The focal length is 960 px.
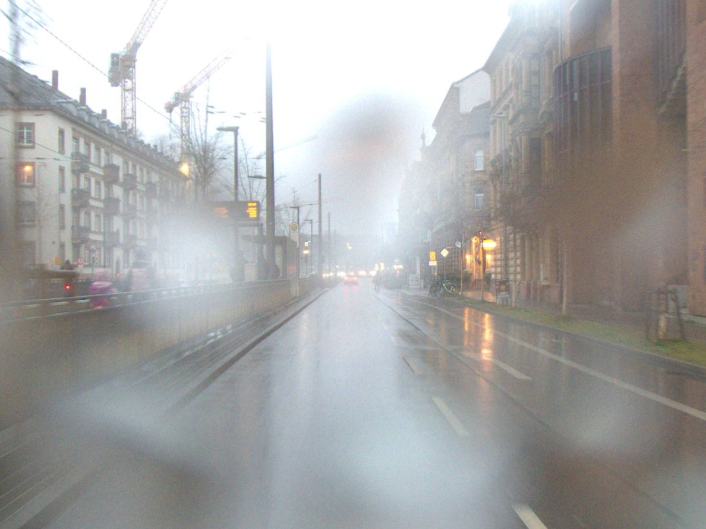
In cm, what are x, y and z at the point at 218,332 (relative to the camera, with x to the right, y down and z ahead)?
(-256, 124, 1823)

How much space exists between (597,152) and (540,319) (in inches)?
594

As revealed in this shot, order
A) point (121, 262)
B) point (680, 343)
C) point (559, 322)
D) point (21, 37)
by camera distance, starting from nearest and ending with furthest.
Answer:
point (21, 37) → point (121, 262) → point (680, 343) → point (559, 322)

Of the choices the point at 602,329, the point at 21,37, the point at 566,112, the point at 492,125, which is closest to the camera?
the point at 21,37

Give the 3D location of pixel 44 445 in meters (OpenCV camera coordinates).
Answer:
(-2.33, 1.30, 7.25)

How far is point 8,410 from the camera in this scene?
6.84 meters

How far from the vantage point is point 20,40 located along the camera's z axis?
9.44 meters

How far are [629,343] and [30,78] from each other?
1579 cm

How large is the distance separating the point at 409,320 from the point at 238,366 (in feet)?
184

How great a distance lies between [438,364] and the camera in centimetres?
7100

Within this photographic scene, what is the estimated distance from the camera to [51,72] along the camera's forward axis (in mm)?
9547

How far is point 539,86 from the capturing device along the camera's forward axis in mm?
49917

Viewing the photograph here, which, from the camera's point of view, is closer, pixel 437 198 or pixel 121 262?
pixel 121 262

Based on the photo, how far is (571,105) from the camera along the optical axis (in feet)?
129

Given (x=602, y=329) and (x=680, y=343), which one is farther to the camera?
(x=602, y=329)

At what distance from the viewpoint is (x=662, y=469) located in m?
7.67

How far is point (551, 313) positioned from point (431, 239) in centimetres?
3823

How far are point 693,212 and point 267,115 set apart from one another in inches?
639

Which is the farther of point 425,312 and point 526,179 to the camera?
point 425,312

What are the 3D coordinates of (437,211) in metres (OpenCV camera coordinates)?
(6.25, -3.79, 71.07)

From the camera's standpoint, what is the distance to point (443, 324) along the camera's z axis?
7116cm

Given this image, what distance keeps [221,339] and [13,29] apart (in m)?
9.46

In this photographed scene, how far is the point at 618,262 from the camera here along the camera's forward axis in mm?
36598
